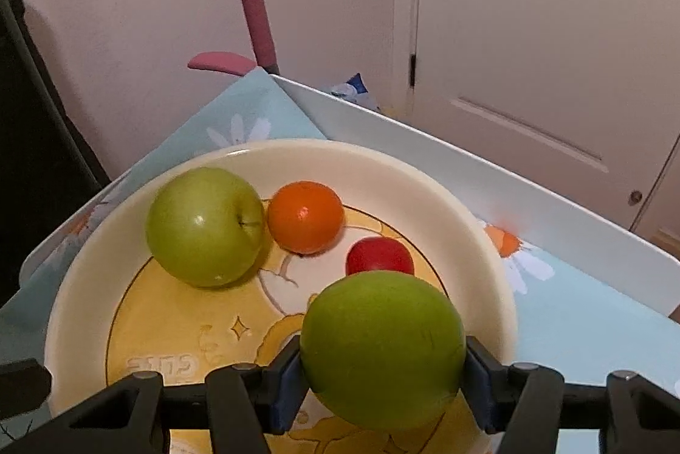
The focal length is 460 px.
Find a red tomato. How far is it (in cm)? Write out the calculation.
Pixel: (380, 257)
Edges: (346, 256), (410, 255)
Apparent span = √((410 − 346)² + (256 − 255)²) = 64 px
Physical span ≈ 2.8 cm
Distance from the camera = focal length × physical span / apparent span = 460 × 2.8 / 64 = 20.1 cm
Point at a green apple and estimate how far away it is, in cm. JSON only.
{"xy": [205, 226], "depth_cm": 17.6}
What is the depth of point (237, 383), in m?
0.089
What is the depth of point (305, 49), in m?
0.960
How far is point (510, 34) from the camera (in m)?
1.016
